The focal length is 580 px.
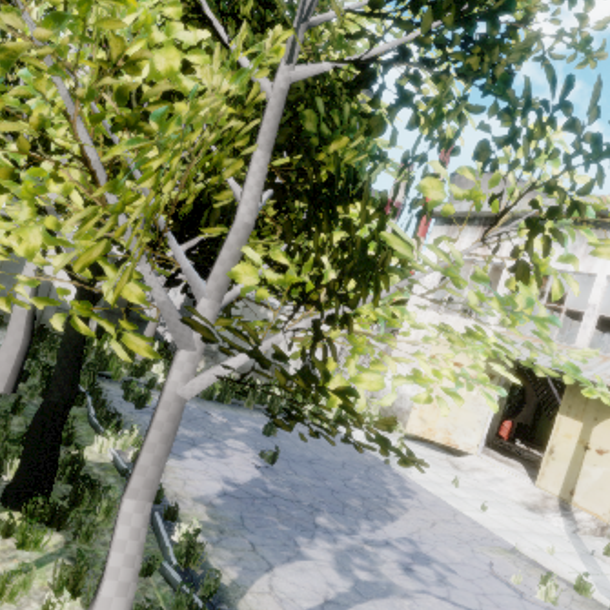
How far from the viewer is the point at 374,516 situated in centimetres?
1251

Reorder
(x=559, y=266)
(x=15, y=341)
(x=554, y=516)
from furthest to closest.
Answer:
(x=559, y=266), (x=554, y=516), (x=15, y=341)

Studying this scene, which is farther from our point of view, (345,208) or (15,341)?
(15,341)

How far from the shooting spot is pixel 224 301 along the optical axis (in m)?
4.43

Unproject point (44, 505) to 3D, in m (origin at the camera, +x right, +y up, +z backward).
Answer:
(-3.42, -2.64, -7.79)

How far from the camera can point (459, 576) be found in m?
10.7

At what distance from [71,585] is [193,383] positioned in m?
3.84

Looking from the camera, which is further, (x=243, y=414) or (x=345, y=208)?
(x=243, y=414)

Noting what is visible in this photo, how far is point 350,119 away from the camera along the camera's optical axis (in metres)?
5.94

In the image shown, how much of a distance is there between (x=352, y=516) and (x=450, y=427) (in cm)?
1121

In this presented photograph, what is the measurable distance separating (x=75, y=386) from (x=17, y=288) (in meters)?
5.41

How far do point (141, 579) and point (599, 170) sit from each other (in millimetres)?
7015

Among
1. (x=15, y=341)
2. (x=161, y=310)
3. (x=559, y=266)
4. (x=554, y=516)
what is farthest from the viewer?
(x=559, y=266)

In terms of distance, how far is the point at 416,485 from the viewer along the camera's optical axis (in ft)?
53.7

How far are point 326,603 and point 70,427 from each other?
6.11m

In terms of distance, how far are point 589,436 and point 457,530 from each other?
780 cm

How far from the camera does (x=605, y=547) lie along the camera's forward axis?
49.7 ft

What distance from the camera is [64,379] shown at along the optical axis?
804cm

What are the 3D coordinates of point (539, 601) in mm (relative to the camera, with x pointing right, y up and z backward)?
(4283, -5394, -10535)

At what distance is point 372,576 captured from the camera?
9.46m

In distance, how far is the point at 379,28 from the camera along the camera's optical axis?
470 cm

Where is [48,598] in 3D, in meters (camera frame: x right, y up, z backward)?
(-2.74, -3.14, -6.34)

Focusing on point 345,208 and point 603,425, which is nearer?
point 345,208
